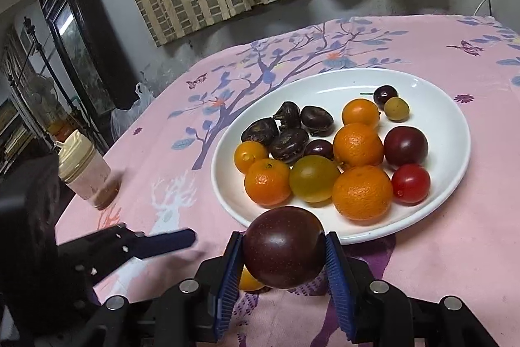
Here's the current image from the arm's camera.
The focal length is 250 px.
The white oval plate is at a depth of 21 centimetres.
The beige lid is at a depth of 29 centimetres.
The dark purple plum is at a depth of 10 centimetres.
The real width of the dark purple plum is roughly 4 centimetres.
